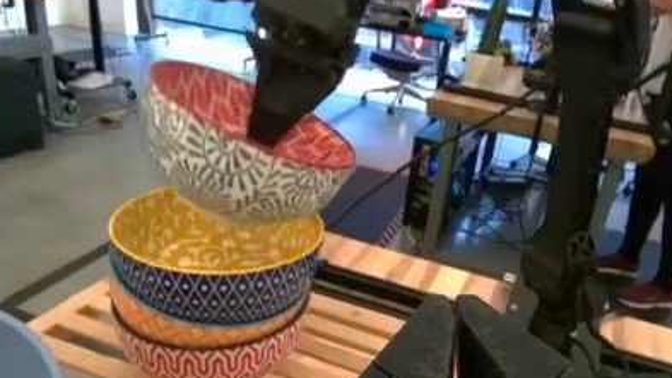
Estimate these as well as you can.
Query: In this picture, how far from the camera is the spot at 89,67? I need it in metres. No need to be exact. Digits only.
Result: 4.29
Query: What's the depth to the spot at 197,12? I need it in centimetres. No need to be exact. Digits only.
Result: 542
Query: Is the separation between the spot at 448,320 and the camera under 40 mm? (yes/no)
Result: No
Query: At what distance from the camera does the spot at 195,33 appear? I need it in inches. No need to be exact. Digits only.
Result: 224
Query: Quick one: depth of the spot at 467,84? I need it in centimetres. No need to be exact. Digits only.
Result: 212
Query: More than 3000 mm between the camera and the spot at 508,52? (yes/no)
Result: No
